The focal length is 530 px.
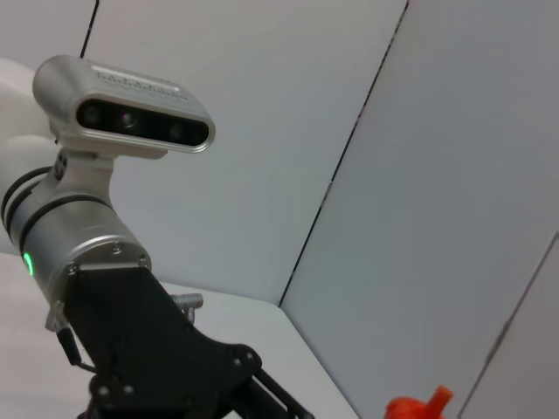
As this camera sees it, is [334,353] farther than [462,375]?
Yes

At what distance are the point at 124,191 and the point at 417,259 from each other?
0.410 metres

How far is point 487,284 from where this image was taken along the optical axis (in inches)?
21.32

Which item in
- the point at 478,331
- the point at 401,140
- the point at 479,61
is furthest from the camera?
the point at 401,140

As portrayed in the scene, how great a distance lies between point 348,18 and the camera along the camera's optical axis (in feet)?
2.487

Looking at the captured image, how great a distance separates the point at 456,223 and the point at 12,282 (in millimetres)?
530

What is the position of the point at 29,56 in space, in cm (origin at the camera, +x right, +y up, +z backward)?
(-31.1, 18.8, -64.9)

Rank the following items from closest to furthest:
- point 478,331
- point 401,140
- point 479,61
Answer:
point 478,331
point 479,61
point 401,140

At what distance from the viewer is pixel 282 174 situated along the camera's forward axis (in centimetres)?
81.6

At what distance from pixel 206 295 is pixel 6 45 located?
432mm

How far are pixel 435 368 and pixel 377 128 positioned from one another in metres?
0.353

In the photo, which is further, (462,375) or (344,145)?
(344,145)

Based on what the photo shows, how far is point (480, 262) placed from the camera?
1.824 ft

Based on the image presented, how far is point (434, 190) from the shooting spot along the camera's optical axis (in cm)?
64.1

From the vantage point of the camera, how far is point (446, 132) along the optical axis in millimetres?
646

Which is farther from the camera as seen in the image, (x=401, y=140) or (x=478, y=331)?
(x=401, y=140)

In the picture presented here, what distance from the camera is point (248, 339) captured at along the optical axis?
742 millimetres

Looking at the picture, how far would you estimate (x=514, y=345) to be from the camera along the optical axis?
0.500 meters

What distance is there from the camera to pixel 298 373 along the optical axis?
70.7 cm

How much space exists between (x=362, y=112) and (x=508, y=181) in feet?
1.032

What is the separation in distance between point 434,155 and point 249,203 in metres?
0.295

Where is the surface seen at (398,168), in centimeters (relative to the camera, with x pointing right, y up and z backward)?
(15.2, 5.7, -71.0)

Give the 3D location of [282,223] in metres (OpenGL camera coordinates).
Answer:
(-0.004, -0.021, -0.849)
